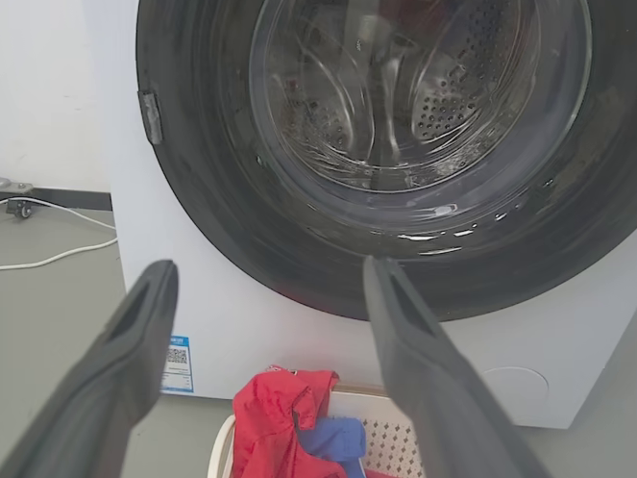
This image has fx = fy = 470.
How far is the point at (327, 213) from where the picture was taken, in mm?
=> 508 mm
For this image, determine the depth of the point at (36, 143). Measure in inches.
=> 43.3 in
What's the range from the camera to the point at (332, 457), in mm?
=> 509 mm
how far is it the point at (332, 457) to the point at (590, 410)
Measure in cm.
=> 47.0 cm
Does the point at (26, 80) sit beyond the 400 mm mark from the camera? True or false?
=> True
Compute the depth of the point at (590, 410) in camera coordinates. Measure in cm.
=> 74.4 cm
